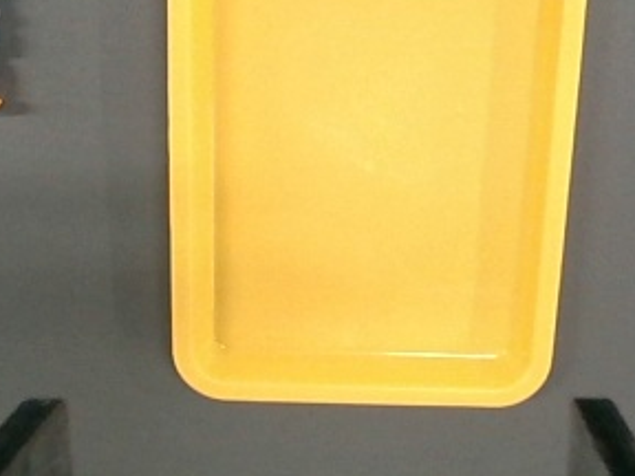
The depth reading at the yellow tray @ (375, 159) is 59 centimetres.
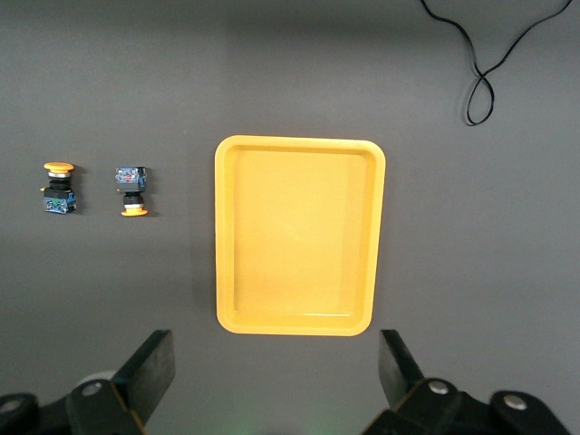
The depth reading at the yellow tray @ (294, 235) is 60 centimetres.
